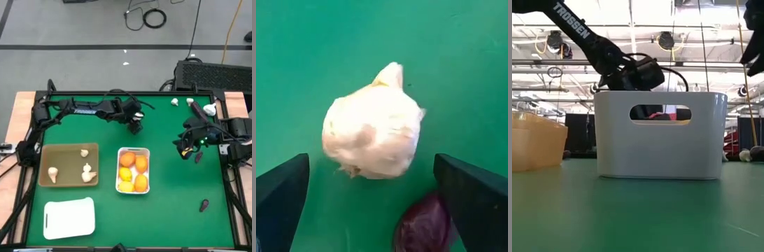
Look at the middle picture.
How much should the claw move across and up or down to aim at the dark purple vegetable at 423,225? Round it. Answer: right by 2 cm and down by 2 cm
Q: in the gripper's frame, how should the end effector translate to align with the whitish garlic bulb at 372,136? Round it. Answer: left by 0 cm and up by 2 cm
